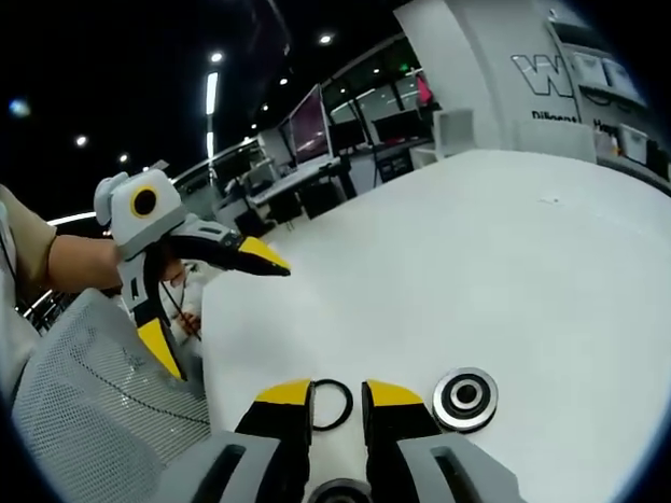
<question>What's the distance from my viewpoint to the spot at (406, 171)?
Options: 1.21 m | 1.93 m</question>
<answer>1.93 m</answer>
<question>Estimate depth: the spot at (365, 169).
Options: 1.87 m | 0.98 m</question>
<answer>1.87 m</answer>
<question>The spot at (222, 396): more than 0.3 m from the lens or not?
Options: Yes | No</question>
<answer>No</answer>
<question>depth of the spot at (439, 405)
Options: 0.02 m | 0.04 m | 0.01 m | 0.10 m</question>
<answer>0.10 m</answer>
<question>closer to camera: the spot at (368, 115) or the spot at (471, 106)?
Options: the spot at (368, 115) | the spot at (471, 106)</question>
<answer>the spot at (471, 106)</answer>
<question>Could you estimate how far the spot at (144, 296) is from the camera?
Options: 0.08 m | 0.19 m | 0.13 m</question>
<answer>0.13 m</answer>
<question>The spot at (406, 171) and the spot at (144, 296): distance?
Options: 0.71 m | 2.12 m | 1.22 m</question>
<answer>2.12 m</answer>
